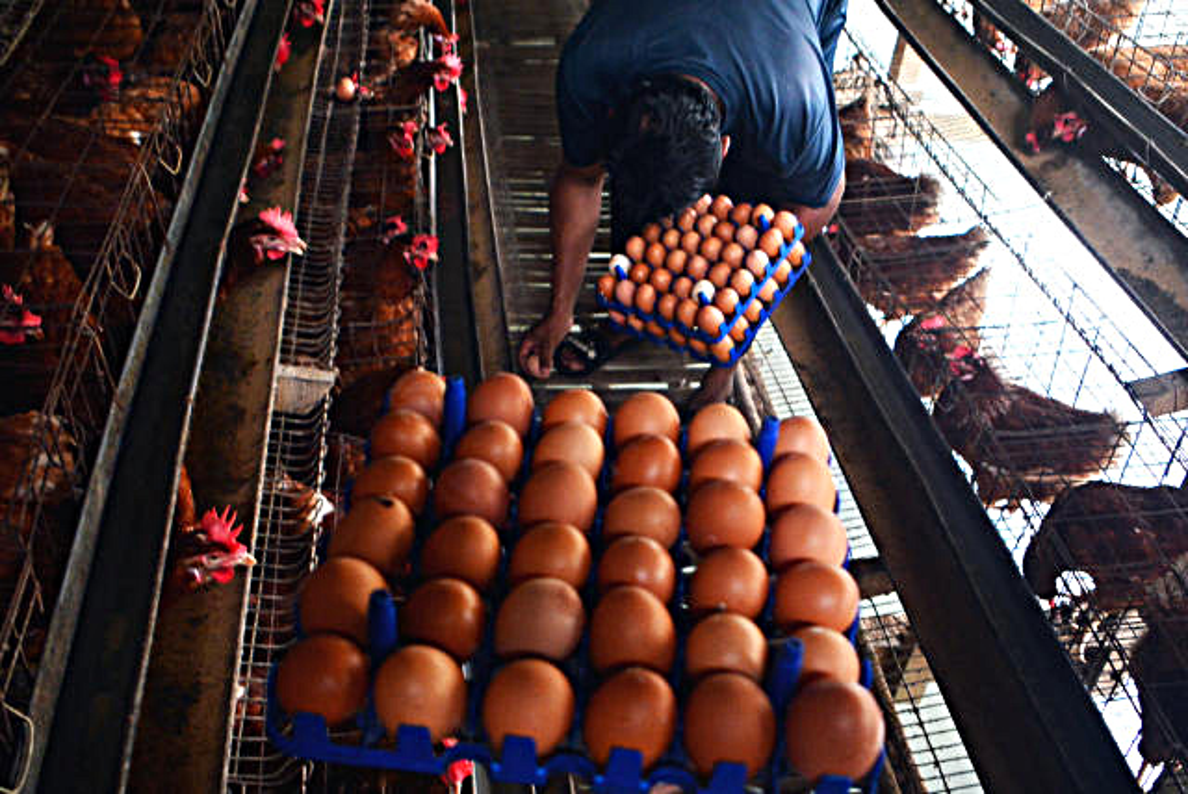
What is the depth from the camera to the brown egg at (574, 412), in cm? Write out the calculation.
Edges: (542, 414), (607, 414)
Actual size across the view ≈ 4.2 cm
Apparent size = 607 - 542 = 65 px
Focal length ≈ 1100 px
Distance = focal length * actual size / apparent size = 1100 * 4.2 / 65 = 71.1 cm
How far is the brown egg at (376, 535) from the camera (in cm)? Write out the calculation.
Edges: (331, 535), (415, 535)
Actual size across the view ≈ 4.7 cm
Apparent size = 415 - 331 = 84 px
Distance = focal length * actual size / apparent size = 1100 * 4.7 / 84 = 61.5 cm
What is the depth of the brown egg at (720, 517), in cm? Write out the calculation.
Edges: (684, 517), (765, 517)
Actual size across the view ≈ 4.7 cm
Apparent size = 765 - 684 = 81 px
Distance = focal length * actual size / apparent size = 1100 * 4.7 / 81 = 63.8 cm
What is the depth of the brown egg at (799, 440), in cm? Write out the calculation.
Edges: (774, 451), (831, 451)
Actual size across the view ≈ 3.6 cm
Apparent size = 831 - 774 = 57 px
Distance = focal length * actual size / apparent size = 1100 * 3.6 / 57 = 69.5 cm
